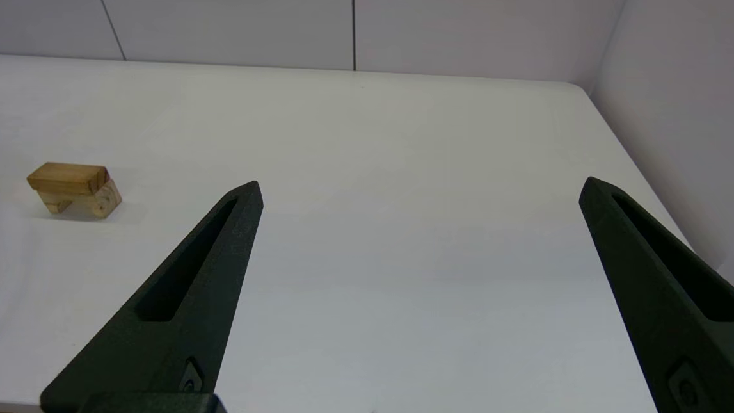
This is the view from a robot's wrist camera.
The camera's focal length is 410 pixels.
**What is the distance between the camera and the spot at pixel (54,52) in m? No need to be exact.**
The camera is 0.69 metres from the spot at pixel (54,52).

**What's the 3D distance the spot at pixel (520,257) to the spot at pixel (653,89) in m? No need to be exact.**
Just about 0.31 metres.

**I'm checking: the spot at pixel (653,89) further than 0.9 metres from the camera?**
nope

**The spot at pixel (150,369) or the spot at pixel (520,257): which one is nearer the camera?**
The spot at pixel (150,369) sits closer.

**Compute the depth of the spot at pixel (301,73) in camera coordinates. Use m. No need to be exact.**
It's 0.69 metres away.

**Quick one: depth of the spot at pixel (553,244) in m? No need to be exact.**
I'd estimate 0.38 metres.

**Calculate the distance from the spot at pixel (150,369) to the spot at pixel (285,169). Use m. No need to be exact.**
The distance is about 0.41 metres.

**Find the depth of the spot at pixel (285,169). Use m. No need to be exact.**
Close to 0.47 metres.

